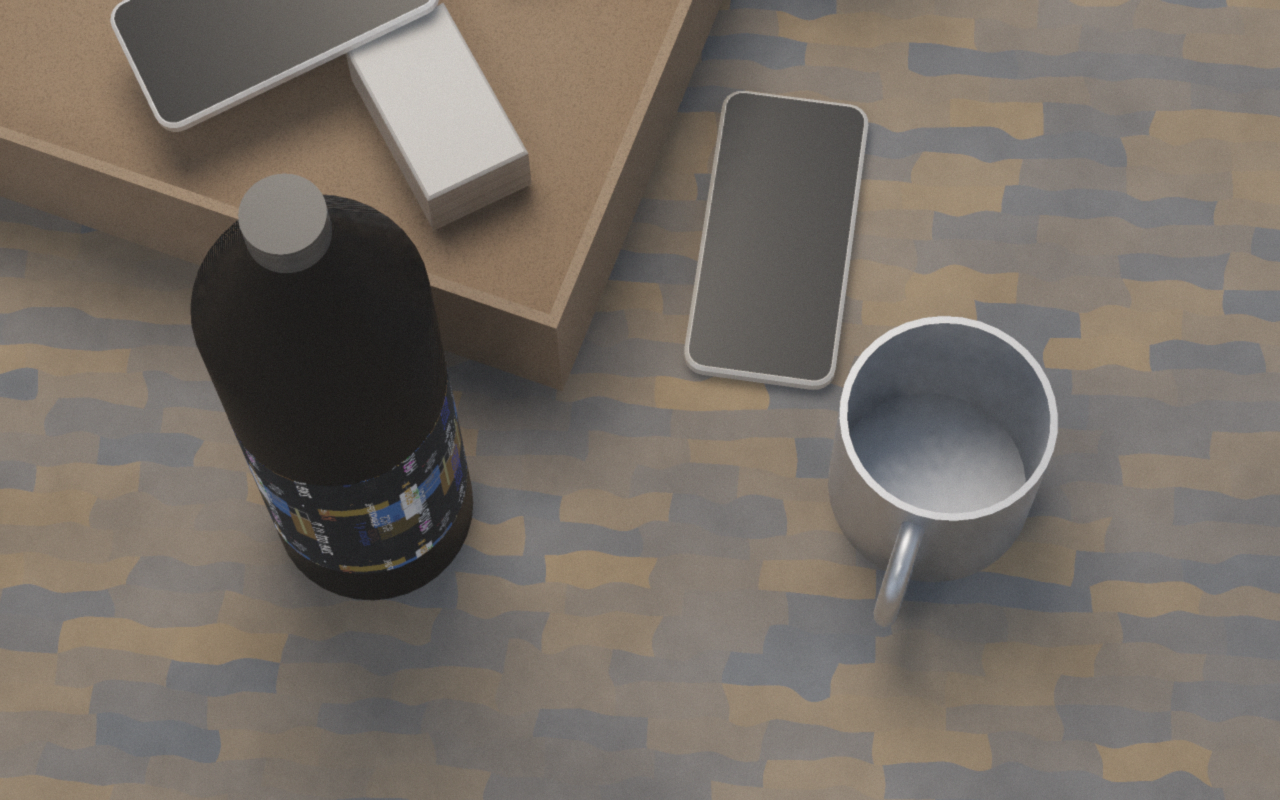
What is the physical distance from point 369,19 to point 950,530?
359mm

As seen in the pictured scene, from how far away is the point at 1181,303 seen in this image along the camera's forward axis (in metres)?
1.241

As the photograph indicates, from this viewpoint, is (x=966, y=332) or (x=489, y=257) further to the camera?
(x=489, y=257)

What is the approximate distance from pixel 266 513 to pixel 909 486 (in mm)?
286

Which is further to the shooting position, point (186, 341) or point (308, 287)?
point (186, 341)

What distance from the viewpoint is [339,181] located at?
1264 millimetres

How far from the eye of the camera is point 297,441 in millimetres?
1004

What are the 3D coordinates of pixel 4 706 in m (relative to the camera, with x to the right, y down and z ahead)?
(-0.275, 0.133, 1.180)

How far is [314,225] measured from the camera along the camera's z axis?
3.012 feet

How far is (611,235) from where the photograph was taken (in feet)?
3.989

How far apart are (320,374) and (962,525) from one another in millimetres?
298

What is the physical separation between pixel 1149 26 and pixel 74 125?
50.9 cm

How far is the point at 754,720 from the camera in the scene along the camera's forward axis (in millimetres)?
1175

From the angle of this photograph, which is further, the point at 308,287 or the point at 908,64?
the point at 908,64

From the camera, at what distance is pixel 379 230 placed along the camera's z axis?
981 mm

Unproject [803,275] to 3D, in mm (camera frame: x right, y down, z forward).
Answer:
(74, -57, 1239)

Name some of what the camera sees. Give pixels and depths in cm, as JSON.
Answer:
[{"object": "mug", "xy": [939, 451], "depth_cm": 121.3}, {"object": "bottle", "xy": [336, 387], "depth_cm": 97.1}]

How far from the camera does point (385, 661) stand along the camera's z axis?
3.889 feet
